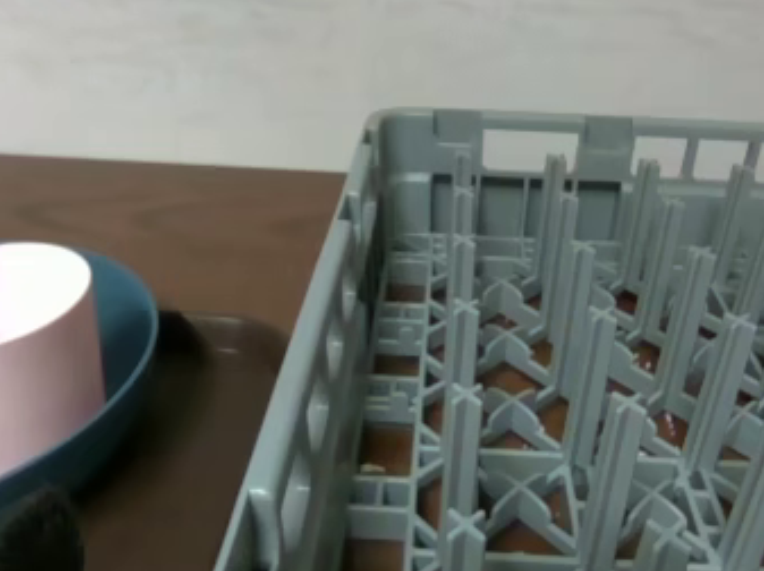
Operator: If the camera panned left, would the pink cup's distance from the centre of the view grow?
Robot: no
Operator: Turning the camera which way, right or left, would succeed in moving the pink cup toward the centre of the frame?
Robot: left
